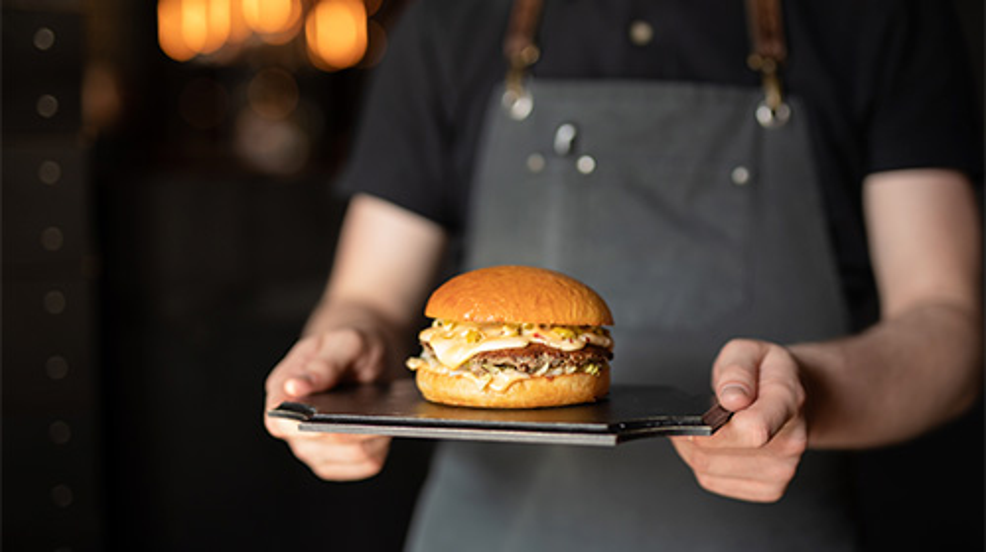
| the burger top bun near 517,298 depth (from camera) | 0.97 m |
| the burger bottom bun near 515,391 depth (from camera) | 0.97 m |
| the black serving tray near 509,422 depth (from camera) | 0.88 m |
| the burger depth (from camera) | 0.98 m |
